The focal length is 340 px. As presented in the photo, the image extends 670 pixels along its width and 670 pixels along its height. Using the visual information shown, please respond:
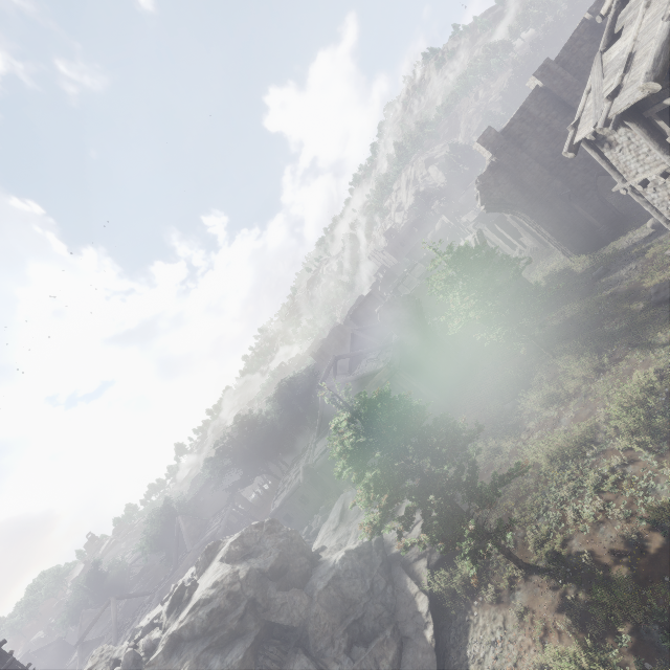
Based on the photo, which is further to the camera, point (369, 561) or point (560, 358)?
point (560, 358)

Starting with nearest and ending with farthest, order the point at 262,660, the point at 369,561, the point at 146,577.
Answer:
the point at 262,660 < the point at 369,561 < the point at 146,577

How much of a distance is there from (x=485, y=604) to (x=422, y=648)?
2.34 metres

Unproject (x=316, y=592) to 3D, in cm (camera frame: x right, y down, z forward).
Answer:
(-68, 959, 1250)

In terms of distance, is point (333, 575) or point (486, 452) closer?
point (333, 575)

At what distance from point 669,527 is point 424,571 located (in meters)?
7.85

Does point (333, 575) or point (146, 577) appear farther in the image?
point (146, 577)

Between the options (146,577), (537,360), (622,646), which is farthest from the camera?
(146,577)

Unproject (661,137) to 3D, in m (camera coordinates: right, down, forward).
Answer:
(11.02, -6.67, 11.32)

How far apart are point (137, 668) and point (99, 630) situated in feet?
169

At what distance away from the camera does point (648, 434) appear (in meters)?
10.1

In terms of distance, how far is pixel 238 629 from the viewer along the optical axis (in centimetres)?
1118

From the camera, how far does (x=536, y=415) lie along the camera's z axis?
15367mm

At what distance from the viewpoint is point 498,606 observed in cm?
1005

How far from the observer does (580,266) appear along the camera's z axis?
23.8 m

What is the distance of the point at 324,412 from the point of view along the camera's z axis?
85.0 feet

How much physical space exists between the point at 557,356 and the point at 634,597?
1190 cm

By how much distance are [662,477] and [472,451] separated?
4.78 metres

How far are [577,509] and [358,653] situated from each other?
8.39 m

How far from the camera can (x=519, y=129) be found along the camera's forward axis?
23.7 m

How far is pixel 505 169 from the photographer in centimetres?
2414

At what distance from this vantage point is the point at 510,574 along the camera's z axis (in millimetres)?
10414

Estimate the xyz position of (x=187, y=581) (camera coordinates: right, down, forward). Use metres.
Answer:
(-6.64, 11.14, 15.13)
